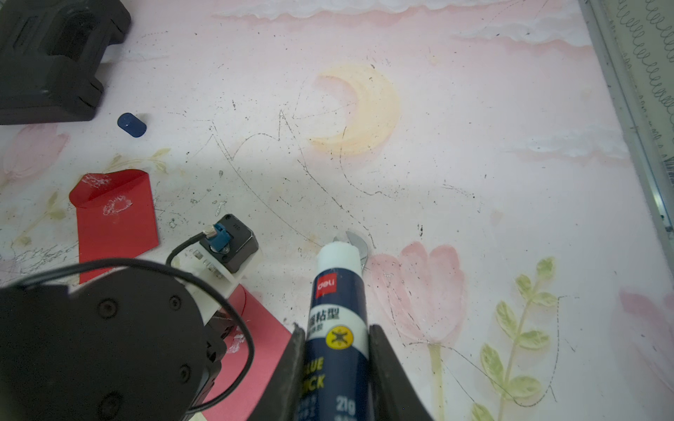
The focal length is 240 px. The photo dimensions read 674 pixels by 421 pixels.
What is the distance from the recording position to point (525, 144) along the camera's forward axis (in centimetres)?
30.0

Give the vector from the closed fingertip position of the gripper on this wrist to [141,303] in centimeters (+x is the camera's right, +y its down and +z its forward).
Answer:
(-8.0, -1.3, 0.2)

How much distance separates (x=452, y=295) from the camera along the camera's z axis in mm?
256

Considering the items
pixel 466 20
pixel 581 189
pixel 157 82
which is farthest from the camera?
pixel 157 82

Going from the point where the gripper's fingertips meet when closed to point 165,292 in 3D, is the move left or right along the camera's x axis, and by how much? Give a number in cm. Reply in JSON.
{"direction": "left", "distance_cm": 7.8}

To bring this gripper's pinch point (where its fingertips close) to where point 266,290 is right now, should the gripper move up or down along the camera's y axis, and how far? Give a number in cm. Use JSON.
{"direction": "down", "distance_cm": 4.2}

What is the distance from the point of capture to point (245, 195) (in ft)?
1.05

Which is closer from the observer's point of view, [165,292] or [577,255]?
[165,292]

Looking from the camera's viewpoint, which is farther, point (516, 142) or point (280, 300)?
point (516, 142)

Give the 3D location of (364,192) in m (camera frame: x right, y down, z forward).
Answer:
(0.039, -0.016, 0.303)

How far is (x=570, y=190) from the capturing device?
277 mm

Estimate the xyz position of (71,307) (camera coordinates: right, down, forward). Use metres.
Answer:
(-0.086, 0.031, 0.077)

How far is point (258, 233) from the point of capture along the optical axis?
0.30 m

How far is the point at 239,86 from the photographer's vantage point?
38.0 centimetres

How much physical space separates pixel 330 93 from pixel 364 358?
346mm

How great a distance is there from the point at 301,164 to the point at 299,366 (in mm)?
273

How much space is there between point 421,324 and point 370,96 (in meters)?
0.29

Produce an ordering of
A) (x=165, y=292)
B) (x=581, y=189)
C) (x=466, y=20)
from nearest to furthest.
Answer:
1. (x=165, y=292)
2. (x=581, y=189)
3. (x=466, y=20)

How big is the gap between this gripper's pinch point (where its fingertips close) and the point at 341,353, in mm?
18

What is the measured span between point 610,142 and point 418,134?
0.23 meters

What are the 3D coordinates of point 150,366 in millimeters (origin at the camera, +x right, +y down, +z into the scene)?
(-71, 58, 91)

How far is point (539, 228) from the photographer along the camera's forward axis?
268 millimetres

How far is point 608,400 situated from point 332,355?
0.31 metres

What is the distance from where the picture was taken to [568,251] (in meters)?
0.26

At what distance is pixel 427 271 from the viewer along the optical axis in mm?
266

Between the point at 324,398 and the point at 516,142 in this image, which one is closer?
the point at 324,398

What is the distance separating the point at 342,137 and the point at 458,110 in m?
0.16
